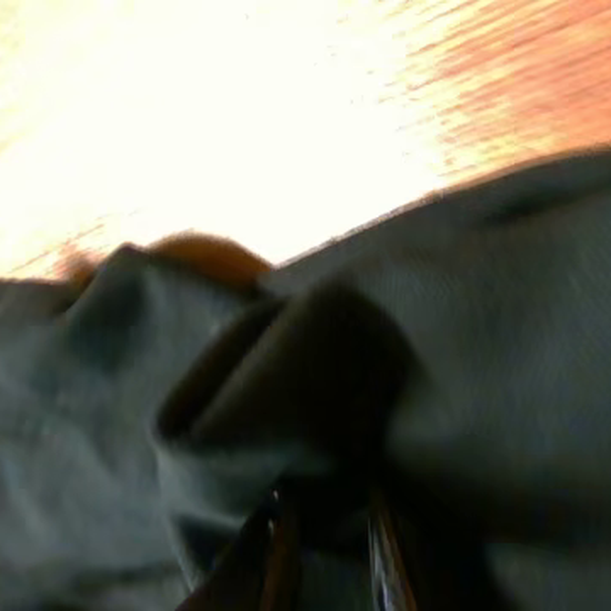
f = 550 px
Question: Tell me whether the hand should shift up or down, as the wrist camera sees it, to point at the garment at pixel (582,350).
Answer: The answer is up.

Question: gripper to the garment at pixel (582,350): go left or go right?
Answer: Going by the photo, right.

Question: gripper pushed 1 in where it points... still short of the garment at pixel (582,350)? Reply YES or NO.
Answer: NO

